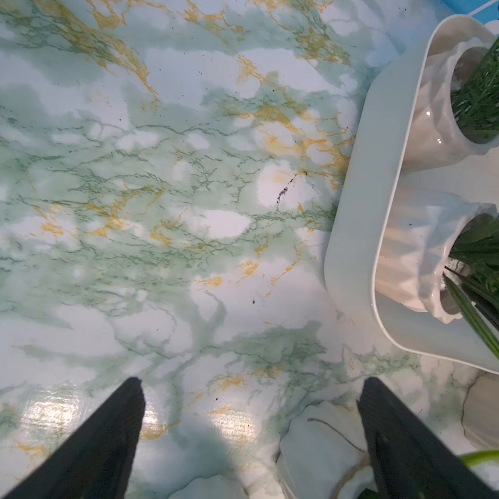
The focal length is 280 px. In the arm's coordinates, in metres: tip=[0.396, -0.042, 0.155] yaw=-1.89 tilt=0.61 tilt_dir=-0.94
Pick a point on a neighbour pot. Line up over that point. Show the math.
Neighbour pot: pixel (437, 146)
Spot straight below the gripper: (181, 304)
Offset right in the picture ≈ 0.192 m
Offset up in the picture ≈ 0.119 m
Picture right, in the arm's axes = (cos(yaw), sin(yaw)) = (cos(-1.89), sin(-1.89)) = (-0.314, -0.949)
Picture up, in the arm's axes = (-sin(yaw), cos(yaw)) = (0.949, -0.314)
Move = offset right × picture right + offset up × picture up = 0.192 × (-0.314, -0.949) + 0.119 × (0.949, -0.314) = (0.053, -0.220) m
New position = tip + move = (0.396, -0.042) + (0.053, -0.220) = (0.449, -0.262) m
Distance to move = √(0.053² + (-0.220)²) = 0.226 m
Lined up already (within 0.02 m)? 0.226 ≥ 0.02, so no
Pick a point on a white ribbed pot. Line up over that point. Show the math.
White ribbed pot: pixel (429, 215)
Spot straight below the gripper: (181, 304)
Offset right in the picture ≈ 0.165 m
Offset up in the picture ≈ 0.066 m
Picture right, in the arm's axes = (cos(yaw), sin(yaw)) = (cos(-1.89), sin(-1.89)) = (-0.314, -0.949)
Picture up, in the arm's axes = (-sin(yaw), cos(yaw)) = (0.949, -0.314)
Move = offset right × picture right + offset up × picture up = 0.165 × (-0.314, -0.949) + 0.066 × (0.949, -0.314) = (0.011, -0.177) m
New position = tip + move = (0.396, -0.042) + (0.011, -0.177) = (0.407, -0.219) m
Distance to move = √(0.011² + (-0.177)²) = 0.177 m
Lined up already (within 0.02 m)? 0.177 ≥ 0.02, so no
